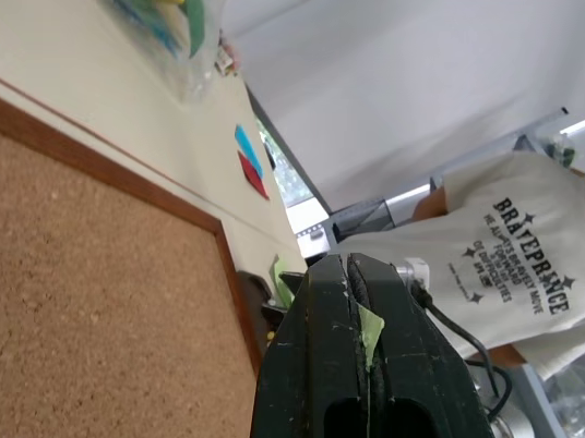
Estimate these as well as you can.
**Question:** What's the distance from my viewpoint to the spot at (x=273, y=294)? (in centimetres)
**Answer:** 47.3 centimetres.

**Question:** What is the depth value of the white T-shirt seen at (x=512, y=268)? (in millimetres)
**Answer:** 884 millimetres.

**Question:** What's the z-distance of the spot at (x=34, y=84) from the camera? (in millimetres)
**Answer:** 236 millimetres.

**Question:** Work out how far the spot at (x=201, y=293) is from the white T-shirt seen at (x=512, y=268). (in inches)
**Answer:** 31.1 inches.

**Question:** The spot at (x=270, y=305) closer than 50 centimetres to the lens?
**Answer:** Yes.

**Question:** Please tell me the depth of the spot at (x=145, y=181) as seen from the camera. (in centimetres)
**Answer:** 27.6 centimetres.

